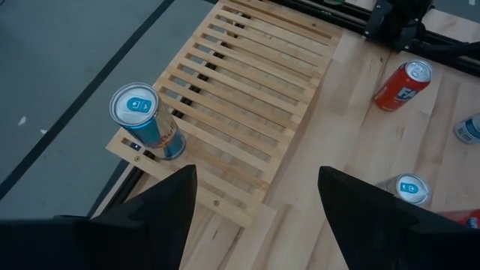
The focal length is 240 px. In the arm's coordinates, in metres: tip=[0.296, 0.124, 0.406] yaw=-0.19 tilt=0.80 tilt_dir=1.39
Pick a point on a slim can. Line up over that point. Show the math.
Slim can: at (139, 112)
Where the gripper would land: (251, 237)
Gap right in the picture ~ -0.117 m
Gap up in the picture ~ 0.102 m
Picture right, in the arm's axes = (cos(yaw), sin(yaw)) = (cos(-0.19), sin(-0.19)) = (0.982, -0.189)
Picture up, in the arm's axes = (-sin(yaw), cos(yaw)) = (0.189, 0.982)
Move = gap right * picture right + gap up * picture up = -0.117 * (0.982, -0.189) + 0.102 * (0.189, 0.982) = (-0.096, 0.122) m
Target = tip + move = (0.296, 0.124) + (-0.096, 0.122) = (0.200, 0.246) m
Distance to move = sqrt((-0.096)**2 + 0.122**2) = 0.155 m
Lined up before moving (within 0.02 m)? 0.155 >= 0.02, so no
